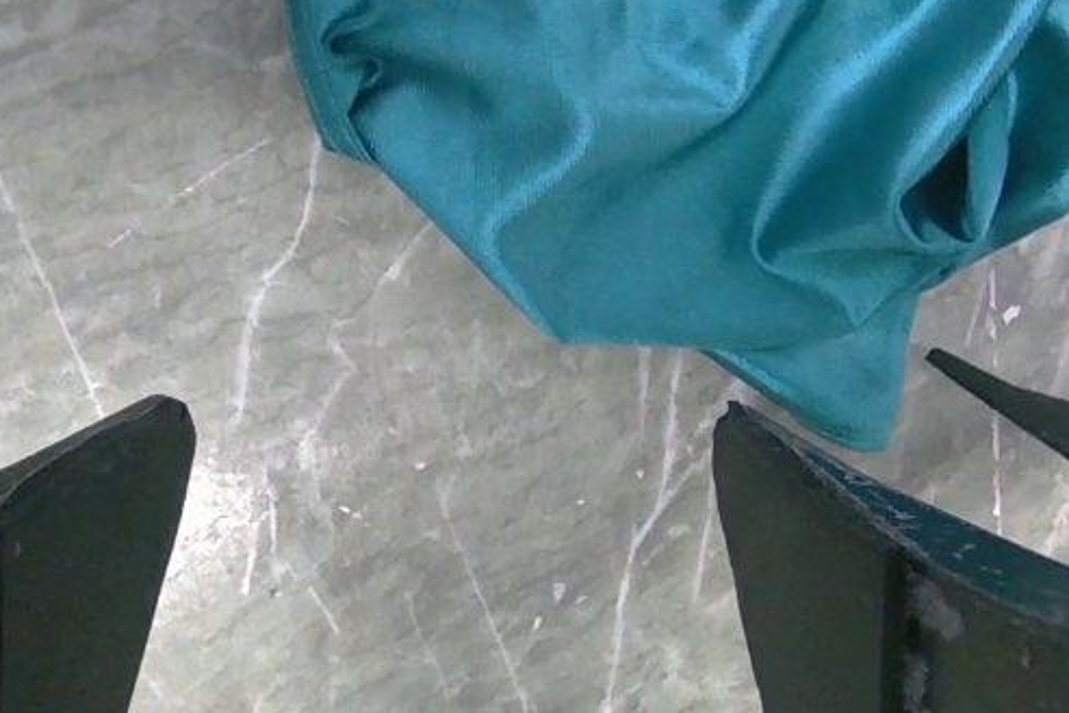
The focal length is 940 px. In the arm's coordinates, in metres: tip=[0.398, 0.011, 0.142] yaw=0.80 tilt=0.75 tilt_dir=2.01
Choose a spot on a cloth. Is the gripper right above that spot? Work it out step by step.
Cloth: pixel (753, 35)
Where the gripper would land: (324, 283)
Gap right in the picture: about 0.117 m
Gap up in the picture: about 0.070 m
Picture right, in the arm's axes = (cos(yaw), sin(yaw)) = (cos(0.80), sin(0.80)) = (0.697, 0.717)
Picture up, in the arm's axes = (-sin(yaw), cos(yaw)) = (-0.717, 0.697)
Move = gap right * picture right + gap up * picture up = 0.117 * (0.697, 0.717) + 0.070 * (-0.717, 0.697) = (0.031, 0.133) m
Target = tip + move = (0.398, 0.011) + (0.031, 0.133) = (0.429, 0.144) m
Length of the move = sqrt(0.031^2 + 0.133^2) = 0.137 m
Lined up (within 0.02 m)? 0.137 >= 0.02, so no
